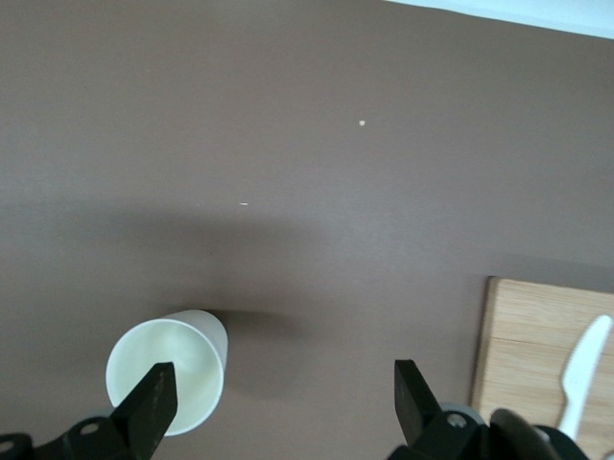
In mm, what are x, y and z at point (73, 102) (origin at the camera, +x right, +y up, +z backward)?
(-203, 112, -317)

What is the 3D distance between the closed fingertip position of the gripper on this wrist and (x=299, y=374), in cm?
17.3

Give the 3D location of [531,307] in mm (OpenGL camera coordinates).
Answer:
(192, -66, -319)

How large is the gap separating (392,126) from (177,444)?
0.336 metres

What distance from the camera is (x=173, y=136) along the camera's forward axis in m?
0.321

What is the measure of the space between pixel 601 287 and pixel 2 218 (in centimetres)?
53.4

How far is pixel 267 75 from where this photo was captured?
32.5cm

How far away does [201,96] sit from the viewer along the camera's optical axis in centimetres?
32.2

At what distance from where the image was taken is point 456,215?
1.088 feet

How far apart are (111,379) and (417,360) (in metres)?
0.243

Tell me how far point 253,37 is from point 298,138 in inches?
3.84

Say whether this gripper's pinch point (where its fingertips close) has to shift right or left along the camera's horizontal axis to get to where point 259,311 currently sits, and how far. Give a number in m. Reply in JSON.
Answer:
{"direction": "left", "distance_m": 0.032}

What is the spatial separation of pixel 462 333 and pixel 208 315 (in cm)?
22.4

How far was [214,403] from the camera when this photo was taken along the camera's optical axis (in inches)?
9.52

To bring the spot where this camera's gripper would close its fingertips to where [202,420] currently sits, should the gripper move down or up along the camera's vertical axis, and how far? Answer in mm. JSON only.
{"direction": "down", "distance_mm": 64}

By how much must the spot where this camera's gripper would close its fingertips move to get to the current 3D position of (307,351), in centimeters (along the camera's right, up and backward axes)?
(0.9, -4.5, -16.1)

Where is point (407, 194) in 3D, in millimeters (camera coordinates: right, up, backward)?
(87, 33, -330)

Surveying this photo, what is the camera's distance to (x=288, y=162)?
32.5 cm

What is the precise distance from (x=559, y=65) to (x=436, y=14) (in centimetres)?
12.3

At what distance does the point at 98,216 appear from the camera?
1.041ft

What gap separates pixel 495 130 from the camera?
1.096 ft

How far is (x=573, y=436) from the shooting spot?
31.8 cm
